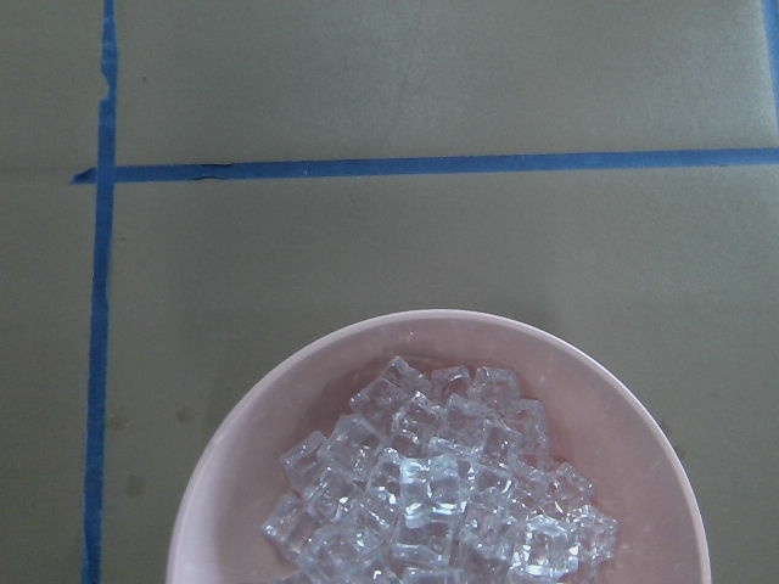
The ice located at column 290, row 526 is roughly 1 inch across.
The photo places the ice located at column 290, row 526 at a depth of 11 inches.
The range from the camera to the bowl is 10 inches.
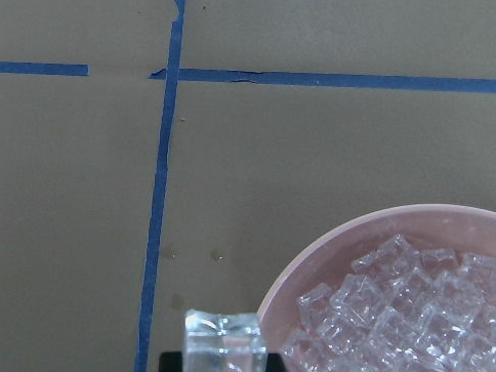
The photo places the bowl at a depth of 10 inches.
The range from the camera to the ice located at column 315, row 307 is 12 inches.
